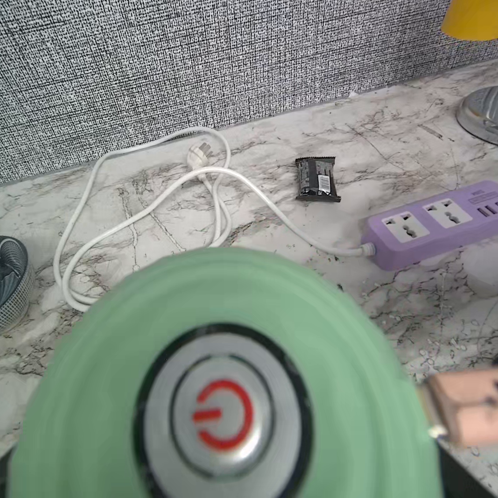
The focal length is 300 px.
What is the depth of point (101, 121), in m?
0.496
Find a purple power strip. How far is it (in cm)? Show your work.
Position in the image: (452, 219)
Opposite edges: (434, 195), (452, 249)
Apparent size = √((452 − 434)² + (249 − 195)²) = 57 px
Real size ≈ 5.6 cm
Distance = focal length × real size ÷ apparent size = 300 × 5.6 ÷ 57 = 29.5 cm
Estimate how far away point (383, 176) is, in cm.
39.4
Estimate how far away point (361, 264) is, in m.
0.313
